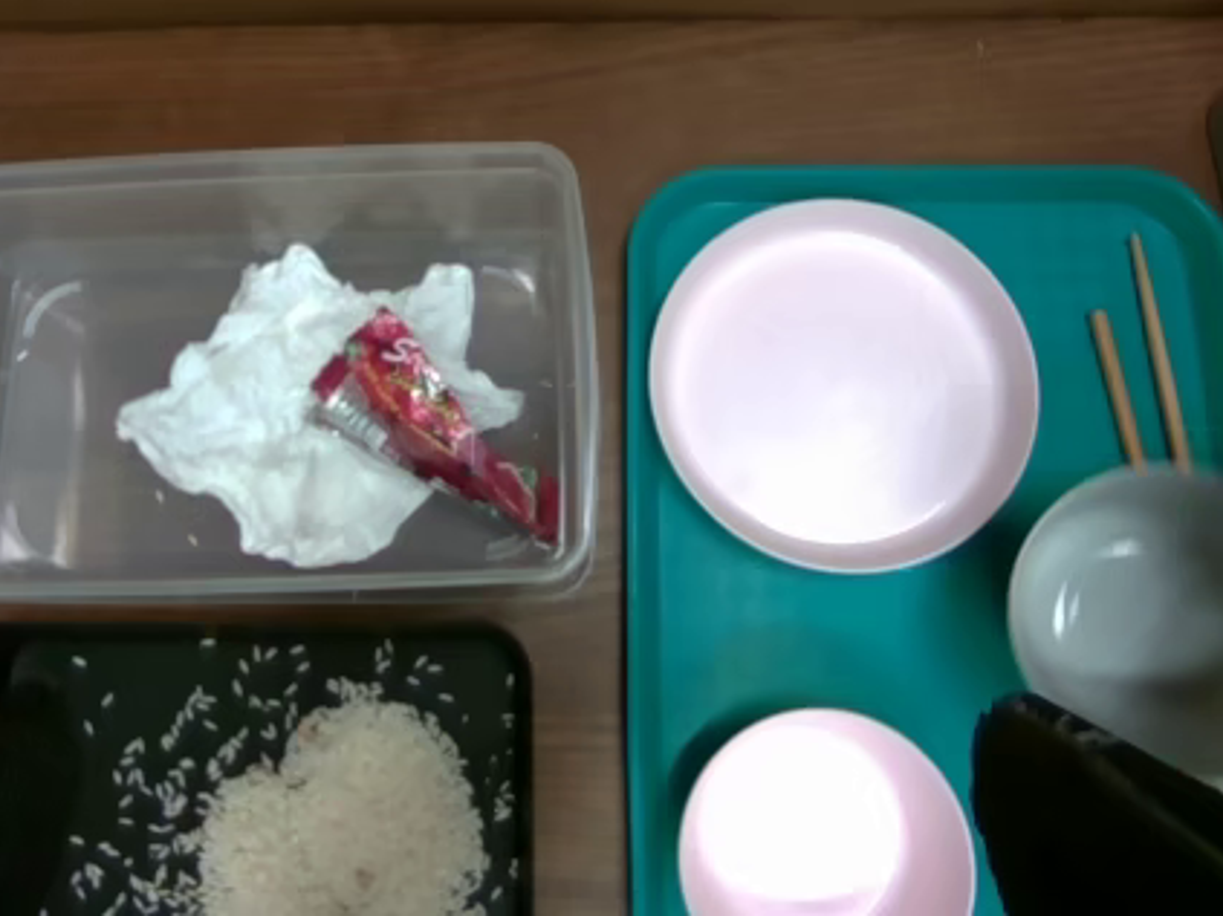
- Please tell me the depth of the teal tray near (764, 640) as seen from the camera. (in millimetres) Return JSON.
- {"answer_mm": 449}
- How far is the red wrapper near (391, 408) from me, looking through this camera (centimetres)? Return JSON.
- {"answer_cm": 42.8}
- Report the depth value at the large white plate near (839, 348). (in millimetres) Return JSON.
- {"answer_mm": 477}
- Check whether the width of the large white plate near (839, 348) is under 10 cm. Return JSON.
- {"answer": false}
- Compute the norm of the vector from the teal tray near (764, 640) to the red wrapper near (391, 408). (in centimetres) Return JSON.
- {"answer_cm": 20.8}
